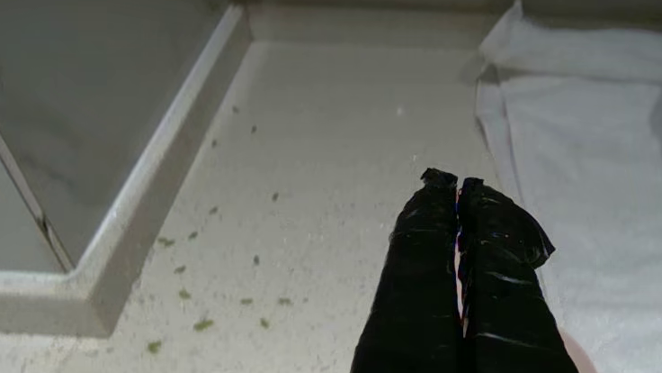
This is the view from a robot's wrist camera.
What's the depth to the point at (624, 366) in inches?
About 13.2 inches.
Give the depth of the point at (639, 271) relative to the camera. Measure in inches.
About 15.5 inches.
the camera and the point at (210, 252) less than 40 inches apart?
Yes.
